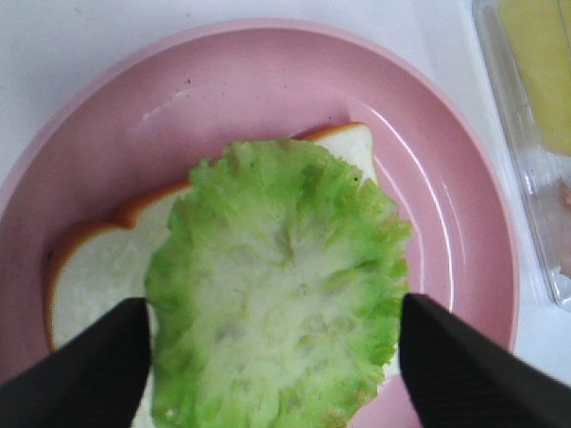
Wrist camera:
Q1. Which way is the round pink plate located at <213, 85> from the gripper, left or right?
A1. left

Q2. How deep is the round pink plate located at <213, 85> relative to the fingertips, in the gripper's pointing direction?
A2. 0.075 metres.

